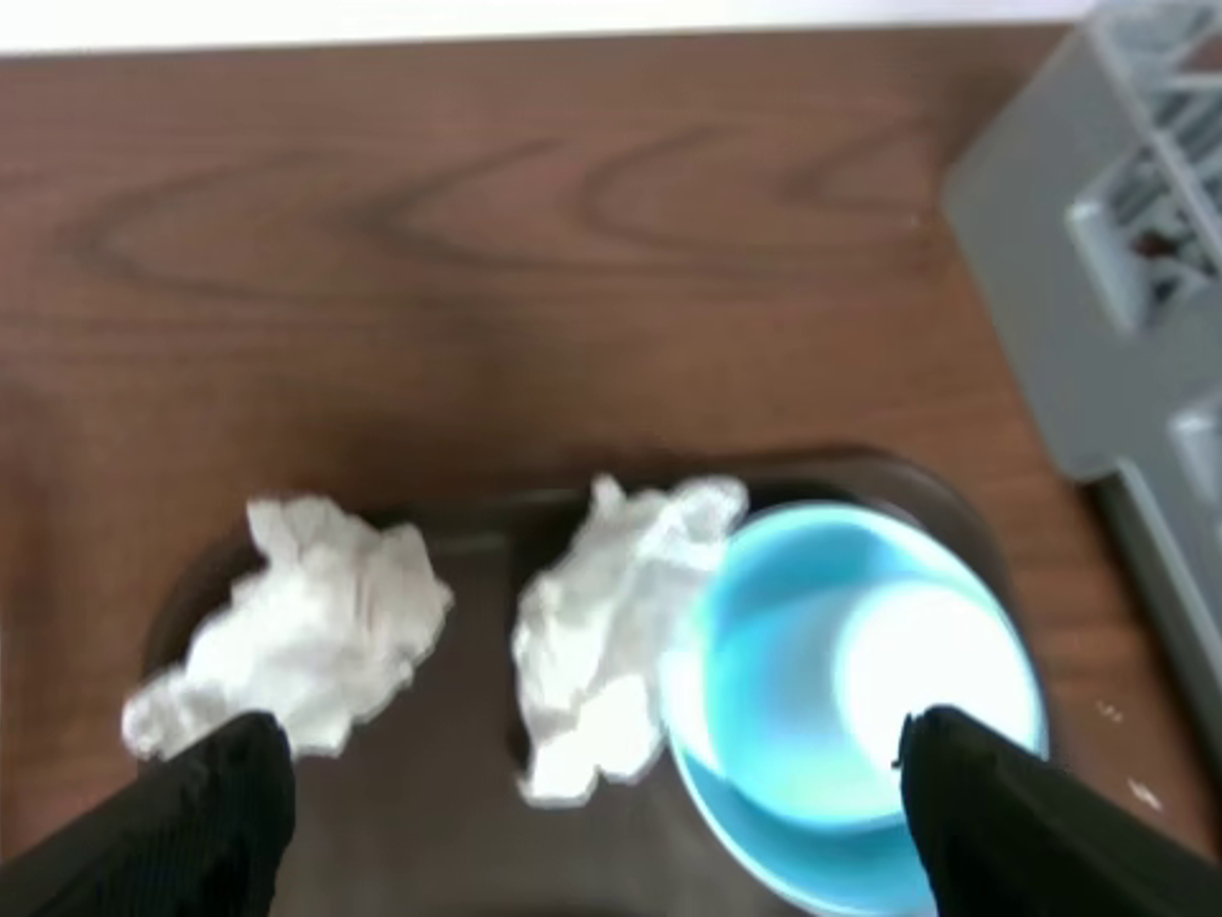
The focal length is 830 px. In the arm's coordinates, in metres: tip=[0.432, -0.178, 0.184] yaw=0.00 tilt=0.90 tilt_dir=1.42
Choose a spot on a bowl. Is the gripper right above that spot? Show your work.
Bowl: at (854, 689)
Spot straight below the gripper: (473, 809)
Offset right in the picture: about 0.086 m
Offset up in the picture: about 0.026 m
Picture right, in the arm's axes = (cos(yaw), sin(yaw)) = (cos(0.00), sin(0.00)) = (1.000, 0.000)
Picture up, in the arm's axes = (-sin(yaw), cos(yaw)) = (0.000, 1.000)
Move = offset right * picture right + offset up * picture up = 0.086 * (1.000, 0.000) + 0.026 * (0.000, 1.000) = (0.086, 0.026) m
Goal = tip + move = (0.432, -0.178) + (0.086, 0.026) = (0.518, -0.152) m
Length of the move = sqrt(0.086^2 + 0.026^2) = 0.090 m
Lined up (within 0.02 m)? 0.090 >= 0.02, so no
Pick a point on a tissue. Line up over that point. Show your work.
Tissue: at (311, 638)
Spot straight below the gripper: (473, 809)
Offset right in the picture: about -0.052 m
Offset up in the picture: about 0.043 m
Picture right, in the arm's axes = (cos(yaw), sin(yaw)) = (cos(0.00), sin(0.00)) = (1.000, 0.000)
Picture up, in the arm's axes = (-sin(yaw), cos(yaw)) = (0.000, 1.000)
Move = offset right * picture right + offset up * picture up = -0.052 * (1.000, 0.000) + 0.043 * (0.000, 1.000) = (-0.052, 0.043) m
Goal = tip + move = (0.432, -0.178) + (-0.052, 0.043) = (0.380, -0.135) m
Length of the move = sqrt((-0.052)^2 + 0.043^2) = 0.067 m
Already lined up (within 0.02 m)? 0.067 >= 0.02, so no
